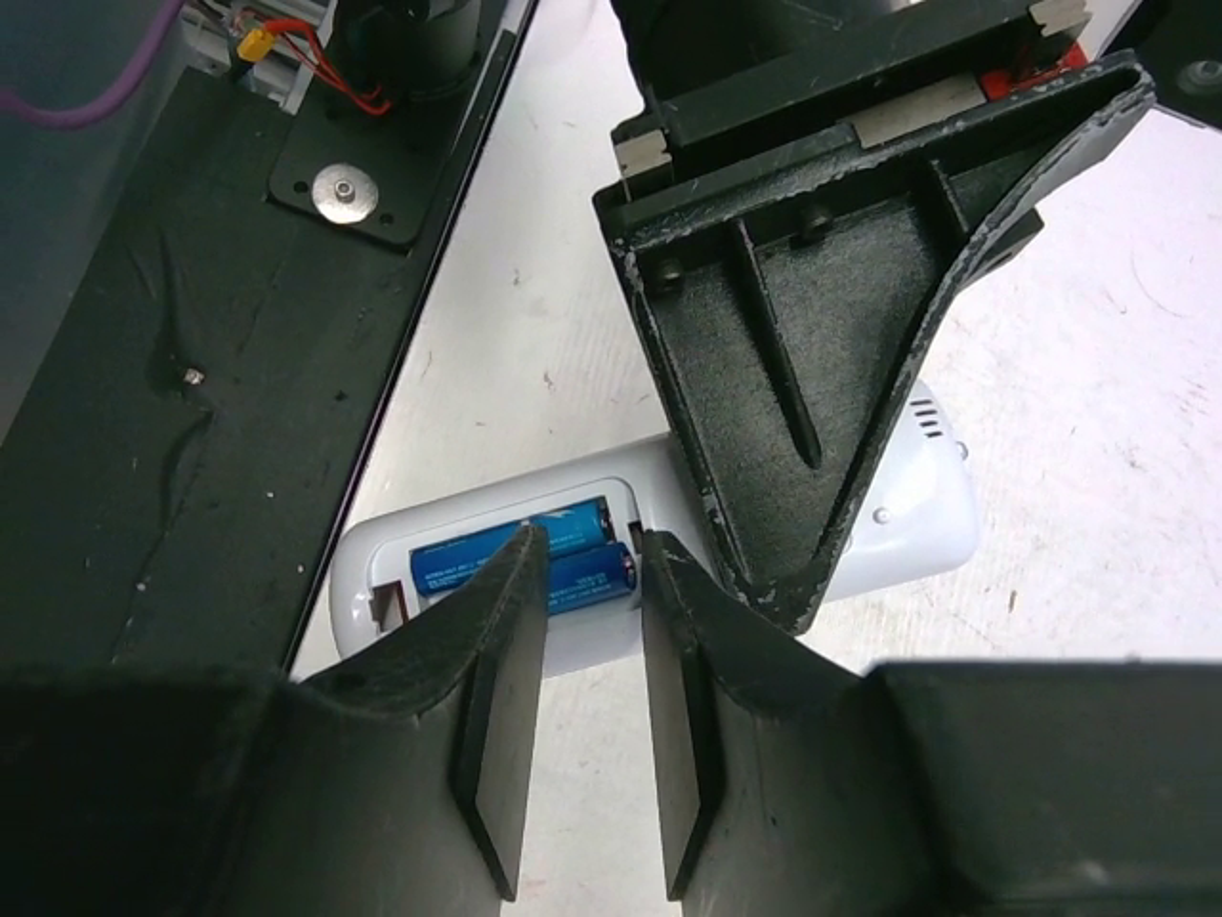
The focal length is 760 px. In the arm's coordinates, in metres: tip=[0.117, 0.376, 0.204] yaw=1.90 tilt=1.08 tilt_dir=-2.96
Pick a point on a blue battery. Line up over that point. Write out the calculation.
Blue battery: pixel (600, 574)
Going straight down, the gripper lands at: (584, 552)
Error right in the image ≈ 0.004 m
Error up in the image ≈ -0.004 m
Image right, in the arm's axes = (cos(yaw), sin(yaw)) = (cos(1.90), sin(1.90)) = (-0.323, 0.946)
Image up, in the arm's axes = (-sin(yaw), cos(yaw)) = (-0.946, -0.323)
Move = error right × image right + error up × image up = 0.004 × (-0.323, 0.946) + (-0.004) × (-0.946, -0.323) = (0.002, 0.005) m
New position = tip + move = (0.117, 0.376) + (0.002, 0.005) = (0.119, 0.381) m
Length of the move = √(0.002² + 0.005²) = 0.005 m
Lined up before moving (within 0.02 m)? 0.005 < 0.02, so yes
